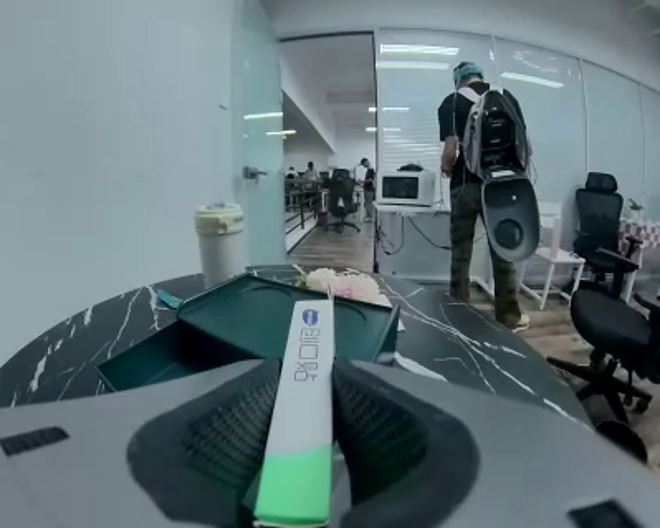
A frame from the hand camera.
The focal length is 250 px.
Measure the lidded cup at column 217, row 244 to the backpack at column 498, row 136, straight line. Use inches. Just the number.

55.1

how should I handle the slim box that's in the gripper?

Keep a gentle, steady grip on its sides so it doesn't crush or slip.

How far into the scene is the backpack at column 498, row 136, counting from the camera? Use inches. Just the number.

42.0

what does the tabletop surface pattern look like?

It's dark with white marble-like veins running across it.

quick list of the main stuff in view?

Slim box, green tray, lidded cup, flowers, table, microwave, office chairs, person with backpack

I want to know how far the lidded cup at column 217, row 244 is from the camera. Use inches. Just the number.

15.7

